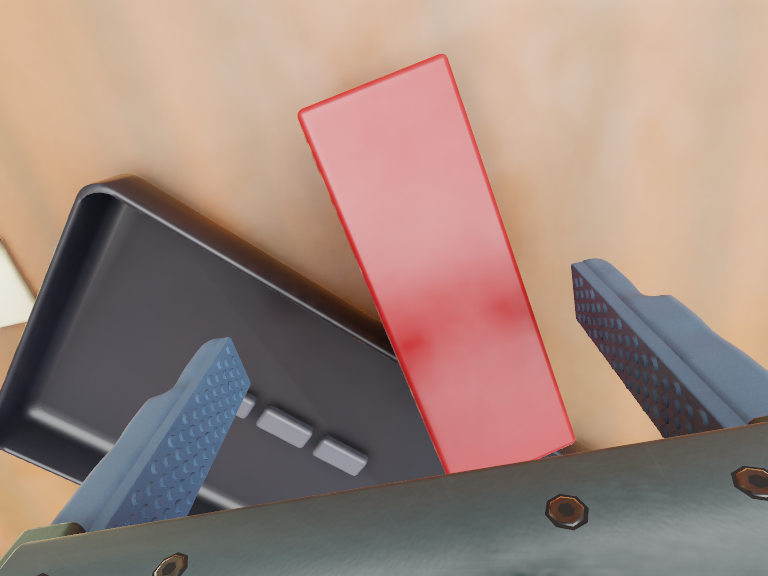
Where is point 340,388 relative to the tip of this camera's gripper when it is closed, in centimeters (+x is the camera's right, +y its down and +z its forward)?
(-2.5, 3.3, 5.9)

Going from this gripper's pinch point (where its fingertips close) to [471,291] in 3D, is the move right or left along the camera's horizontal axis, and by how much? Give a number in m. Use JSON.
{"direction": "right", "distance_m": 0.021}

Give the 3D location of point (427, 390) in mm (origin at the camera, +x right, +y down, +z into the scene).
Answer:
(14, 32, 145)

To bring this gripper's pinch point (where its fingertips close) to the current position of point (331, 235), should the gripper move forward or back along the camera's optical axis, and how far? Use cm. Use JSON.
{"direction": "forward", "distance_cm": 3.3}

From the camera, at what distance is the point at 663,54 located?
0.510ft

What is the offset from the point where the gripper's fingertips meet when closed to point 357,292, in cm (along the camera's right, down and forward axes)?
(-1.6, -1.1, 4.2)

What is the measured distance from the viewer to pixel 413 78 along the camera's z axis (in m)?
0.13

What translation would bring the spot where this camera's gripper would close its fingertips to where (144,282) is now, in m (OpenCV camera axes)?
(-0.104, -0.015, 0.040)

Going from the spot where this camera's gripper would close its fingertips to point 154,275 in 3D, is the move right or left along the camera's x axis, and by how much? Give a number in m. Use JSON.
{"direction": "left", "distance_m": 0.099}

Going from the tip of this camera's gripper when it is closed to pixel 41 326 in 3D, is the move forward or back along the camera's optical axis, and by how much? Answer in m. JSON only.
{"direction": "forward", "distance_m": 0.033}

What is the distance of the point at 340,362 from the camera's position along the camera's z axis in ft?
0.67

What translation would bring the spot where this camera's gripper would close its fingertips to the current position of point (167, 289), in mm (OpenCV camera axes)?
(-95, -12, 41)

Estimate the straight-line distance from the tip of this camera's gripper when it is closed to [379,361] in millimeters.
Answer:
56

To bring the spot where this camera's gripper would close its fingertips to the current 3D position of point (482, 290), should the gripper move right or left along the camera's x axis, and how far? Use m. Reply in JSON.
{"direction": "right", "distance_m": 0.025}

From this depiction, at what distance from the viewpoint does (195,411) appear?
0.410 feet

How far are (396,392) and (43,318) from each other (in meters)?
0.15

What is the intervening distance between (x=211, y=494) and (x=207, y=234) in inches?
5.78

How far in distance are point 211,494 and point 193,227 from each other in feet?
0.49

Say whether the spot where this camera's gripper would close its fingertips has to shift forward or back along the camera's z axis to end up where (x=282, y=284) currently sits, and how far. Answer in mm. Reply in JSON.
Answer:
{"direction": "forward", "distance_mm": 19}

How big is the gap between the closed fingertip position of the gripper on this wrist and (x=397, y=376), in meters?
0.06
